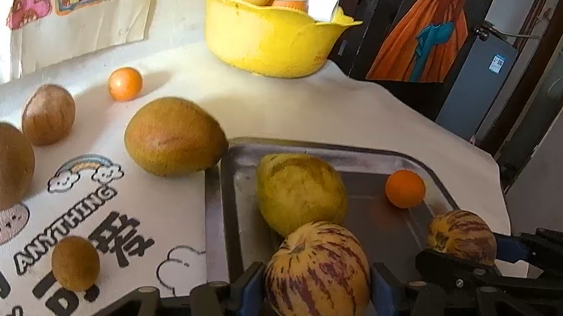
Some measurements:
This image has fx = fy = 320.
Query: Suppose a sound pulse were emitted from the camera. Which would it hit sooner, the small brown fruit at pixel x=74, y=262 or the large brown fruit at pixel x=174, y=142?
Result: The small brown fruit.
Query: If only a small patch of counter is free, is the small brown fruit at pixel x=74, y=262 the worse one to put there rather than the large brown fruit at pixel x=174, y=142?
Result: No.
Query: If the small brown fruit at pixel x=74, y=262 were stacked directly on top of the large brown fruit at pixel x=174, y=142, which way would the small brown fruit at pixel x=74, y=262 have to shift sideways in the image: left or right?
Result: Right.
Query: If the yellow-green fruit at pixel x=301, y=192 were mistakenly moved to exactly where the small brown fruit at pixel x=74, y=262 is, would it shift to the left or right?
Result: Left.
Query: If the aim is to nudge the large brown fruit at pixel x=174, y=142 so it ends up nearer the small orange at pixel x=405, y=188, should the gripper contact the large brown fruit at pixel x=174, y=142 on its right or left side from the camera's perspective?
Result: Left.
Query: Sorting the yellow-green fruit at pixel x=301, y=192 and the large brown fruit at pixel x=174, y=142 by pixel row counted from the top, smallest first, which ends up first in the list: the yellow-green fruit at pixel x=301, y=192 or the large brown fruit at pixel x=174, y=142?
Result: The large brown fruit.
